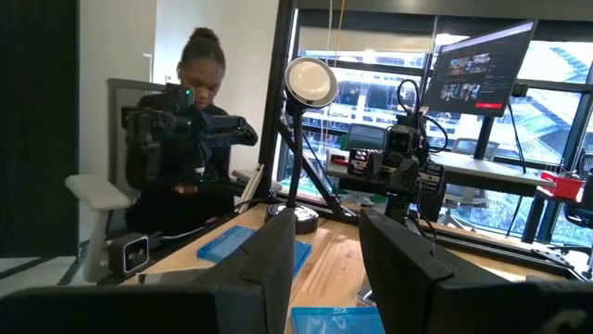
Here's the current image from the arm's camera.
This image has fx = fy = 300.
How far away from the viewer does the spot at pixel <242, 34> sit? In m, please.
2.89 m
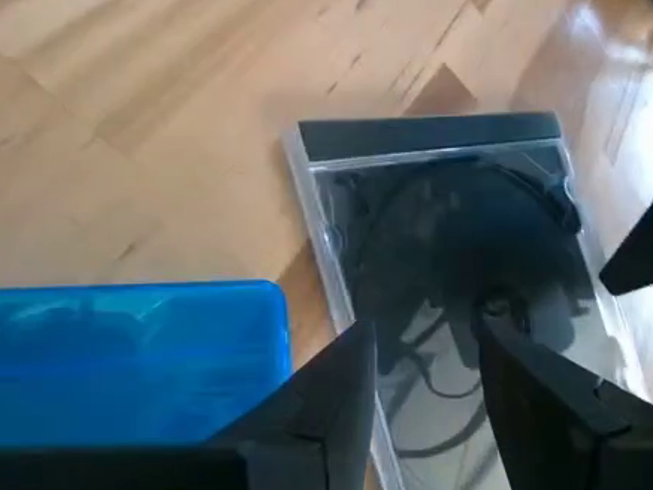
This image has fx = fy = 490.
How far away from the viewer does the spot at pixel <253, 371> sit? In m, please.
0.11 m
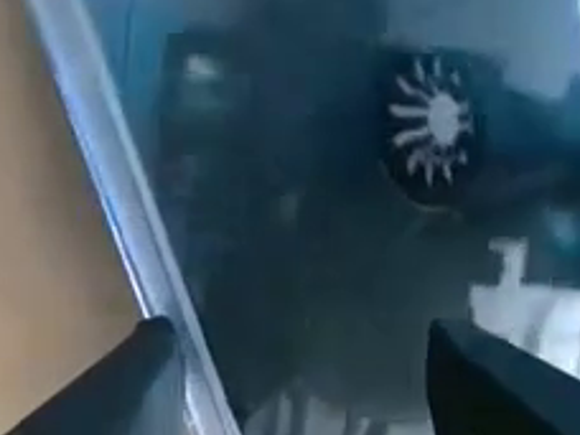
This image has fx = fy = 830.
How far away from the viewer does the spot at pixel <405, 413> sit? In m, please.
0.15 m
